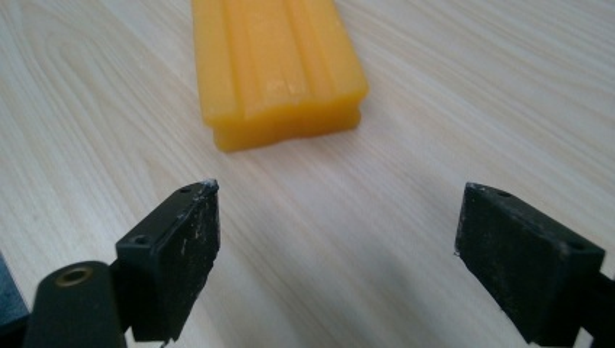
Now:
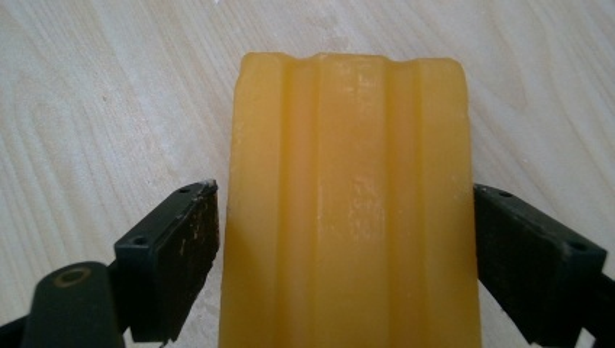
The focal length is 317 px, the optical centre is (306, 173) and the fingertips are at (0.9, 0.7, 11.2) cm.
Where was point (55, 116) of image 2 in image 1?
[77, 51]
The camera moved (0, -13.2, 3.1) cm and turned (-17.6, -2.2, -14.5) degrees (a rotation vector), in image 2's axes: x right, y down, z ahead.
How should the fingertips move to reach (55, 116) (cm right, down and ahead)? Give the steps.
In image 1: (77, 51)
Lens distortion: small
Without the rotation = (77, 51) rotated by (17.6, 2.2, 14.5) degrees = (105, -143)
Parallax in y = -143 − 116 = -259 px
Pixels from centre = -143 − 173 = -316 px
Depth = (focal length × move down − pixels from centre × move ahead) / parallax = (317 × (-13.2) − (-316) × 3.1) / (-259) = (-4184.4 − (-979.6)) / (-259) = -3204.8 / (-259) = 12.4 cm
Right of the camera ≈ -10.0 cm
Down from the camera ≈ -2.3 cm
From the fingertips = (right, down, depth) − fingertips = (-10.0, -2.3, 12.4) − (0.9, 0.7, 11.2) = (-10.9, -3.0, 1.2) cm
Between the fingers? no
